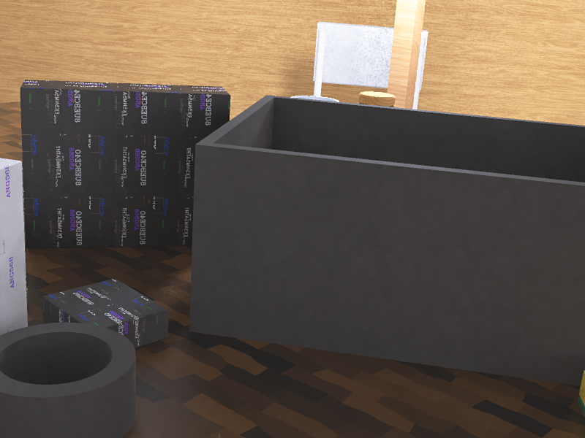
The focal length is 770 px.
Seen from the camera, the box at <112, 161> lies at a depth of 843 mm.
The distance from the camera to pixel <26, 223> is 841 mm.
Measured from the camera, pixel <529, 212> is 606 mm away.
The 3D distance between the box at <112, 161> and pixel <374, 123> comes to 300 mm.
